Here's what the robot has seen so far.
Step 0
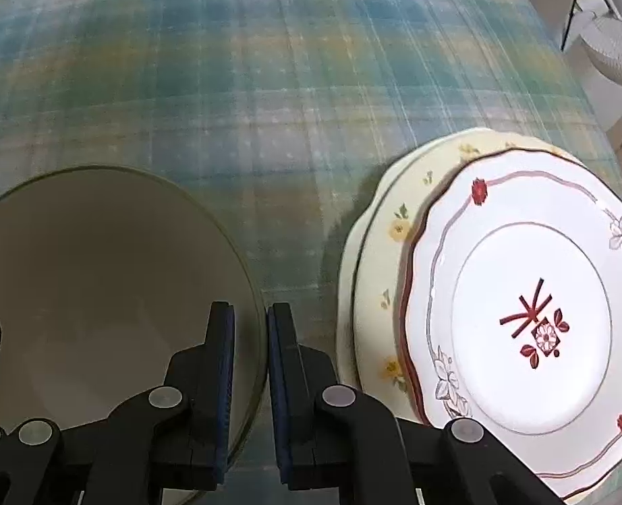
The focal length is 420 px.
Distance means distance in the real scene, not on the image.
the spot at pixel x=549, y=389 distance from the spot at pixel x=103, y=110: 12.3 inches.
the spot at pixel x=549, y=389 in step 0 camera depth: 7.3 inches.
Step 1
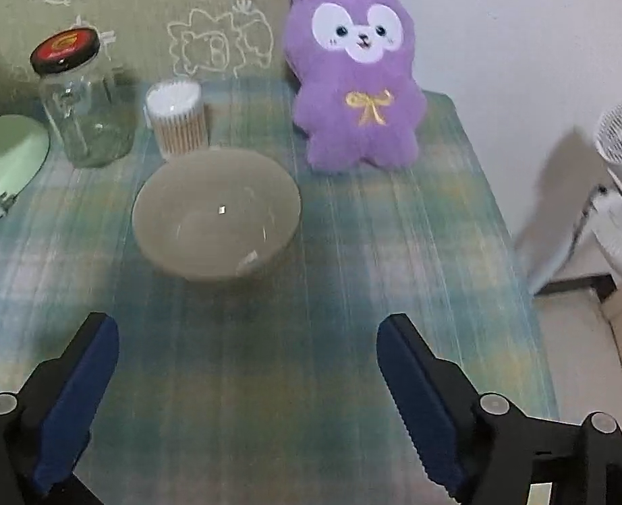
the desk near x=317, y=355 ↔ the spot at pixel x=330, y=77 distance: 9.6 inches.
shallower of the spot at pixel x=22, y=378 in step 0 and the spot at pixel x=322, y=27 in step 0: The spot at pixel x=22, y=378 in step 0.
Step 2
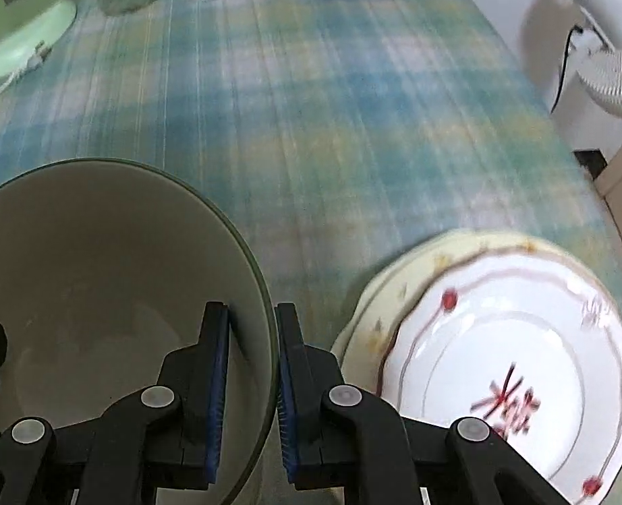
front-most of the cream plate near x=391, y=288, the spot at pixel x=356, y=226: The cream plate near x=391, y=288.
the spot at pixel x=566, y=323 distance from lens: 9.0 inches.
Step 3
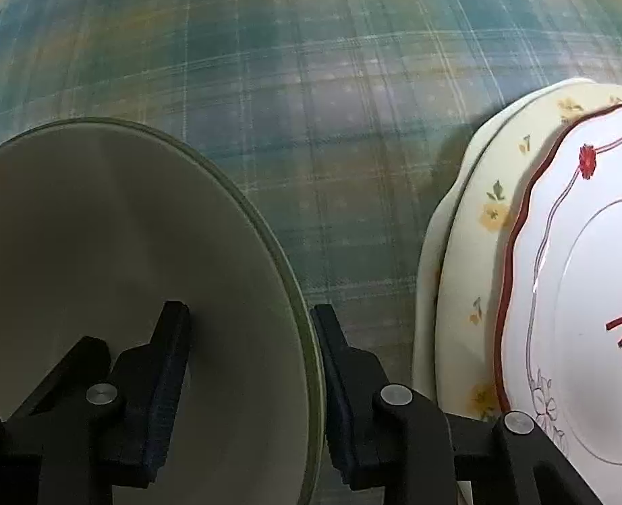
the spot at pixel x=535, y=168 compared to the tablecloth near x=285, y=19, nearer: The spot at pixel x=535, y=168.
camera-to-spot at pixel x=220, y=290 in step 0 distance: 5.1 inches.
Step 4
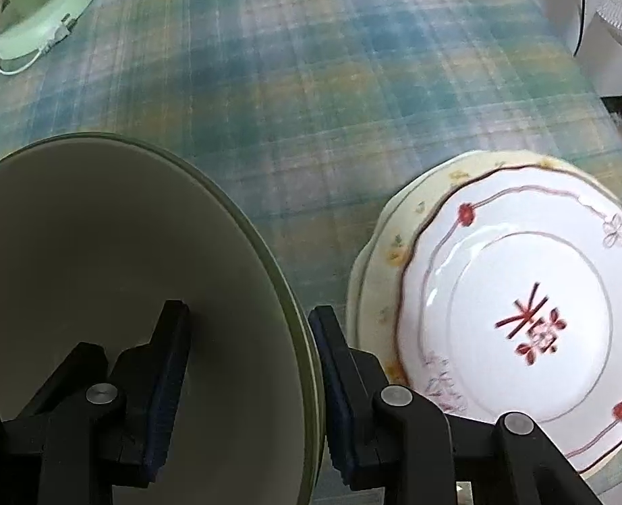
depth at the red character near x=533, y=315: 8.7 inches.
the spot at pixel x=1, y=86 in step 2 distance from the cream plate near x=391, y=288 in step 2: 17.9 inches.
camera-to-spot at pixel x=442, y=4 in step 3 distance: 8.1 inches.
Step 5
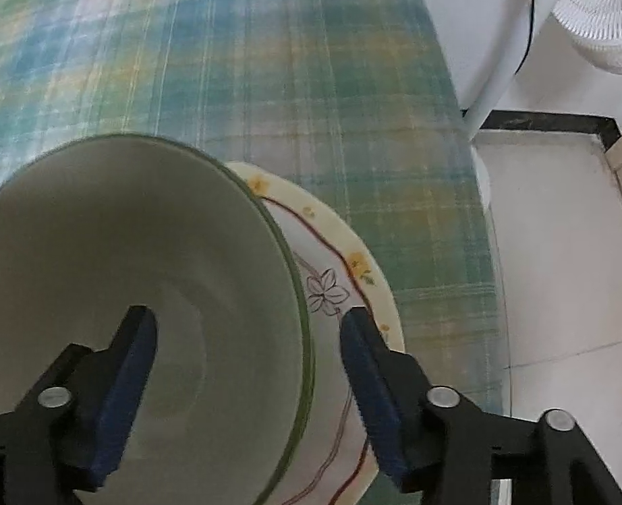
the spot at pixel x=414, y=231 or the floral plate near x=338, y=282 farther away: The spot at pixel x=414, y=231.
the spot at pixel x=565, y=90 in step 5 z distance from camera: 35.0 inches.
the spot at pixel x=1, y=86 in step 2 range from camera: 13.5 inches.
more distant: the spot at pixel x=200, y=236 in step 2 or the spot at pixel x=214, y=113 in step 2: The spot at pixel x=214, y=113 in step 2.
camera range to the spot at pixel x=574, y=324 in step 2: 8.9 inches.
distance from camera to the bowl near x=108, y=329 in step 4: 4.8 inches.
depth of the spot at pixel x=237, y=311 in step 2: 4.5 inches.
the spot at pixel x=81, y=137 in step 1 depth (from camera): 14.2 inches.
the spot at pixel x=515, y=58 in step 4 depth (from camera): 12.5 inches.
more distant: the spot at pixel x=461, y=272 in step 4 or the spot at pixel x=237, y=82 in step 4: The spot at pixel x=237, y=82 in step 4.
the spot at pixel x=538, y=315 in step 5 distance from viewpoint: 37.1 inches.
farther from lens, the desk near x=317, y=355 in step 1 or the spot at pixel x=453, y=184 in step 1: The spot at pixel x=453, y=184 in step 1.
